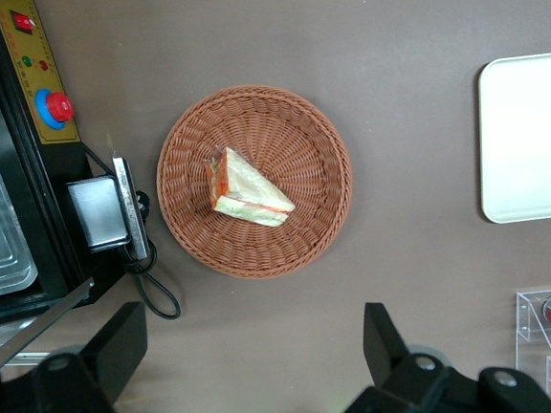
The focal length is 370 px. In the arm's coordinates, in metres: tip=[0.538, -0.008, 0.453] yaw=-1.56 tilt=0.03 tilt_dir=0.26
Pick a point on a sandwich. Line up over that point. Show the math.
Sandwich: pixel (250, 190)
Where the gripper would land: (278, 184)
Error right in the image ≈ -0.038 m
Error up in the image ≈ 0.002 m
Image right, in the arm's axes = (cos(yaw), sin(yaw)) = (cos(-1.56), sin(-1.56)) = (0.011, -1.000)
Image up, in the arm's axes = (-sin(yaw), cos(yaw)) = (1.000, 0.011)
Move = error right * image right + error up * image up = -0.038 * (0.011, -1.000) + 0.002 * (1.000, 0.011) = (0.002, 0.038) m
Target = tip + move = (0.538, -0.008) + (0.002, 0.038) = (0.540, 0.030) m
Distance to move = sqrt(0.002^2 + 0.038^2) = 0.038 m
Lined up before the move (within 0.02 m)? 0.038 >= 0.02, so no
